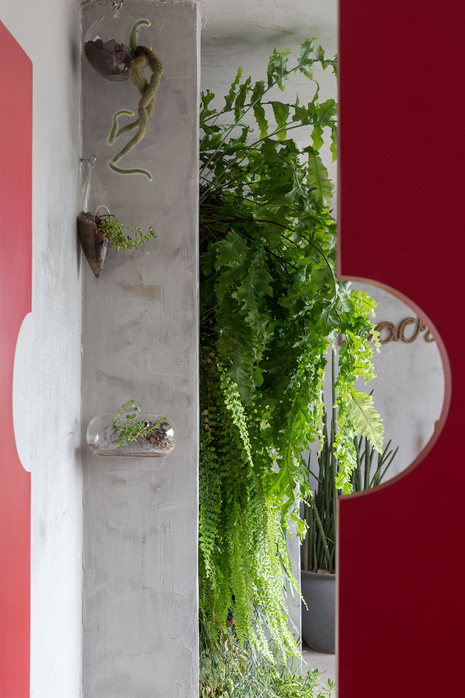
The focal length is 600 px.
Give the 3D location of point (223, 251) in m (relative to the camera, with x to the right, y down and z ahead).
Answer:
(-0.03, -0.30, 1.82)

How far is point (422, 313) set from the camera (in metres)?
0.56

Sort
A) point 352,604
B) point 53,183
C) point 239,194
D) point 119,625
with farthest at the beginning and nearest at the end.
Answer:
point 239,194, point 119,625, point 53,183, point 352,604

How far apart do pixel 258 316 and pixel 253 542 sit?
76cm

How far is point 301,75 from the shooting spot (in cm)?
246

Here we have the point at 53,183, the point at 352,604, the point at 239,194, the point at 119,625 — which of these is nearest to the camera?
the point at 352,604

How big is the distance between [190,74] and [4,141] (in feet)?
3.07

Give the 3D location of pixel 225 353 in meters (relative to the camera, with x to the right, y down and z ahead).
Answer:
(-0.02, 0.01, 1.86)

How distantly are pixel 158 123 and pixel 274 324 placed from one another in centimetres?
71

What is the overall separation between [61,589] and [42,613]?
204 millimetres

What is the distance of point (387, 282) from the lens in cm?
56

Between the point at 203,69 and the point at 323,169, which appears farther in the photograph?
the point at 203,69

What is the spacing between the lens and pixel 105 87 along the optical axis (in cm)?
177

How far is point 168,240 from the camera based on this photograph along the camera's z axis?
1790 millimetres

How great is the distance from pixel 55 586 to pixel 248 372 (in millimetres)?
804

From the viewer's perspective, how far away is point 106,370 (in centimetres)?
178

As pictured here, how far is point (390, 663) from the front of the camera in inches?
21.6

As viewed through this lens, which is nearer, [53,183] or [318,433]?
[53,183]

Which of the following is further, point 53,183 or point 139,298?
point 139,298

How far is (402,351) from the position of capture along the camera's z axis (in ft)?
15.3

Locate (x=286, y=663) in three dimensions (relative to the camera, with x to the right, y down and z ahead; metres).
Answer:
(0.24, 1.40, 2.66)

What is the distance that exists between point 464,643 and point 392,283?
0.33 metres

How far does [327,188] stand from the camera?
5.94 ft
